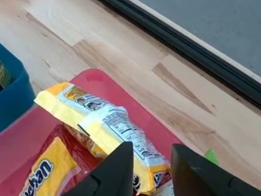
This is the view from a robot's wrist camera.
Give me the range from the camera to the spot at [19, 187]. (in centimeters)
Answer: Around 29.2 centimeters.
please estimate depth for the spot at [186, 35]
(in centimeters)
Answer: That's 38.1 centimeters.
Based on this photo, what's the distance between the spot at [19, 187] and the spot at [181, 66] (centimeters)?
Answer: It comes to 26.1 centimeters.
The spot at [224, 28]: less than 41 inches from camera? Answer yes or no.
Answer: no
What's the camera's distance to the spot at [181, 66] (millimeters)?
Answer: Roughly 372 millimeters from the viewpoint.
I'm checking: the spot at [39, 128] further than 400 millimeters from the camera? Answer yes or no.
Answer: no
